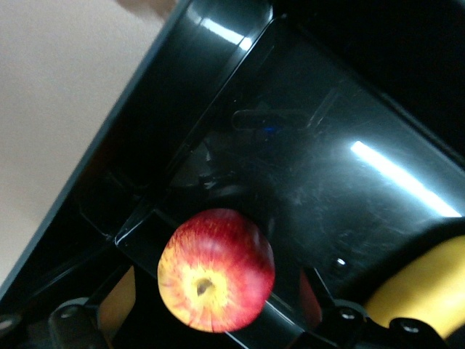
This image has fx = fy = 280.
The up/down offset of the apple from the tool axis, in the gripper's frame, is 1.2cm up.
